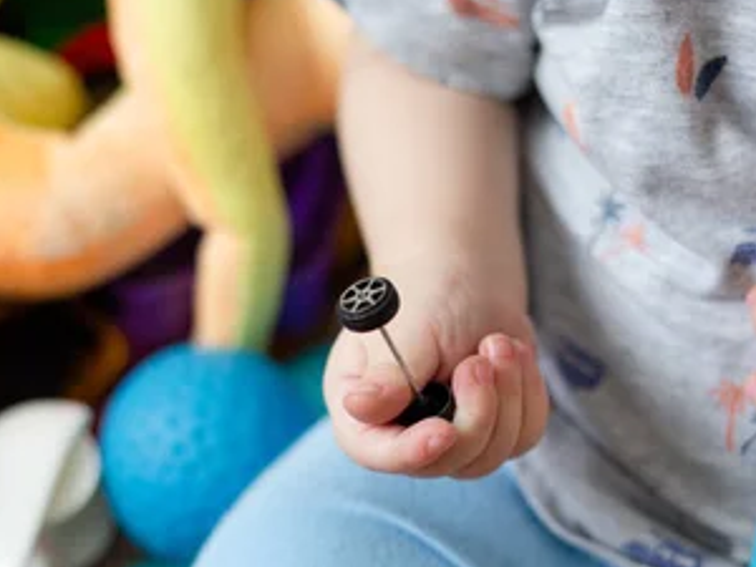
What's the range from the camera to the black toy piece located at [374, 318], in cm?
about 50.6 cm

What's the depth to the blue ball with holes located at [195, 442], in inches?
about 27.5 in

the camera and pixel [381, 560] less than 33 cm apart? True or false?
false

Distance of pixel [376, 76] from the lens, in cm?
about 64.4 cm

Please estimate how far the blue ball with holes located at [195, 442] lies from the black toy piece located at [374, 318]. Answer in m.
about 0.206 m

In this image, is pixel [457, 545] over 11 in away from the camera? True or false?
true

